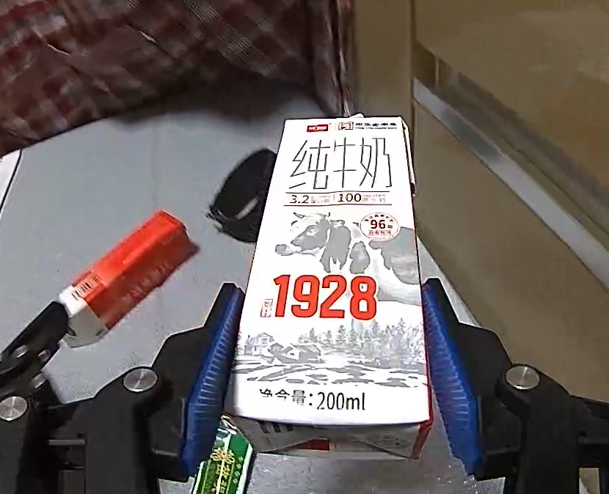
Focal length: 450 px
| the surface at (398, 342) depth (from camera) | 10 cm |
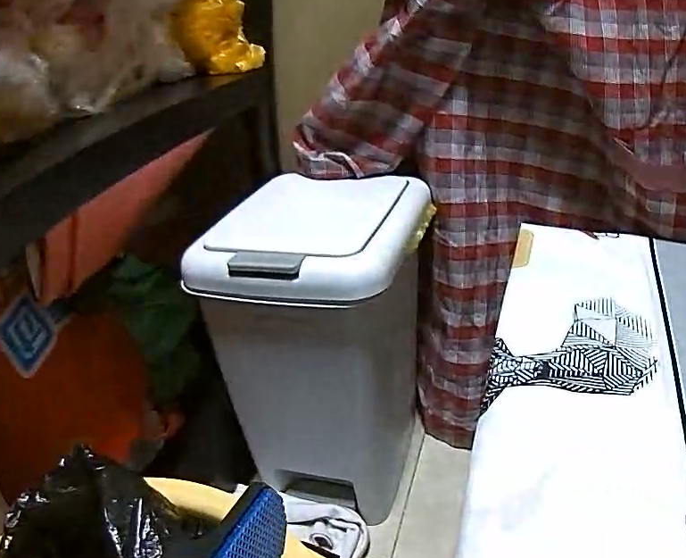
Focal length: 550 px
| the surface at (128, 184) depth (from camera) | 46 cm |
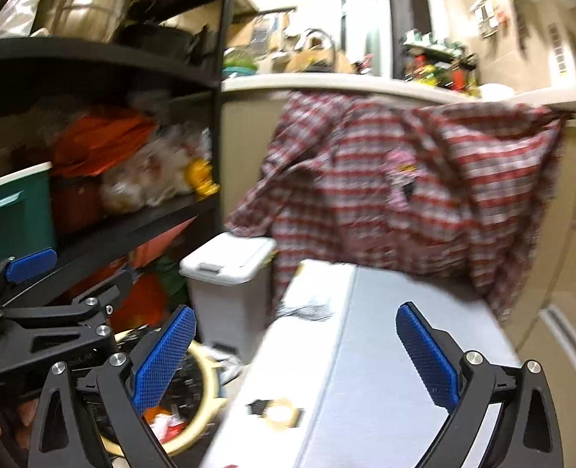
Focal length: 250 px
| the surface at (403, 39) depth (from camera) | 82 cm |
